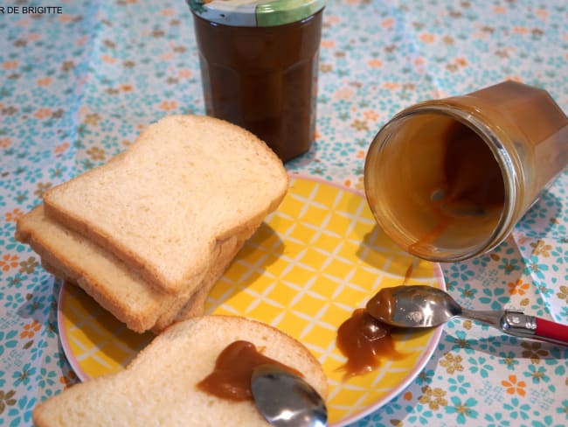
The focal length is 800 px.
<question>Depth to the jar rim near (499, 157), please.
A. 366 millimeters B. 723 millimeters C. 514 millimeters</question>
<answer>A. 366 millimeters</answer>
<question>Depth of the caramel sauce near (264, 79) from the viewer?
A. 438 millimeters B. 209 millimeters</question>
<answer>A. 438 millimeters</answer>
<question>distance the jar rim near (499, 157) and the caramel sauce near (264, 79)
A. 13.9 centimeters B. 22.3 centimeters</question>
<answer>A. 13.9 centimeters</answer>
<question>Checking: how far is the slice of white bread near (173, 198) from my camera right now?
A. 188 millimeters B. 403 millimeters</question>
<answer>B. 403 millimeters</answer>
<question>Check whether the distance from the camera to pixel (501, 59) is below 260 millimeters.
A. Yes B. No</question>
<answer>B. No</answer>
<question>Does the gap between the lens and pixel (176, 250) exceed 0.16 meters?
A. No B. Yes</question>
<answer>B. Yes</answer>
